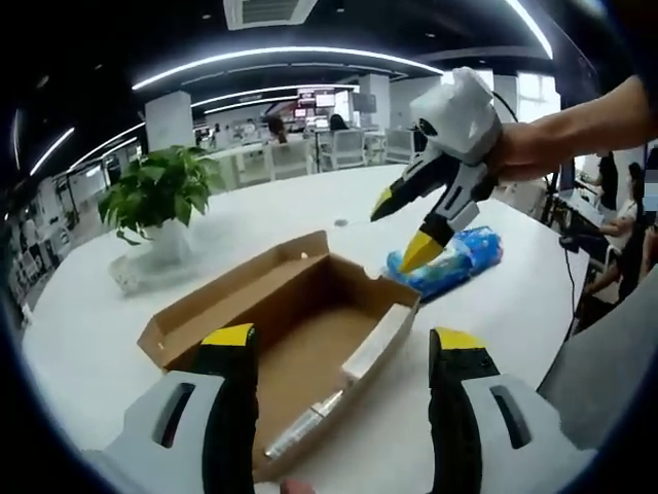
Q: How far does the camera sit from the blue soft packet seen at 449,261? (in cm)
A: 33.9
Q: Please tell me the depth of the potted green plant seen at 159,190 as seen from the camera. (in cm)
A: 35.3
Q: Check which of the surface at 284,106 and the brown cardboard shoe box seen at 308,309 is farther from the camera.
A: surface at 284,106
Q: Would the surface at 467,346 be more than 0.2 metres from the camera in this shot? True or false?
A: false
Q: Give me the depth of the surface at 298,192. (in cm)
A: 86.0
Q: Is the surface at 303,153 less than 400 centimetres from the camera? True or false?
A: true
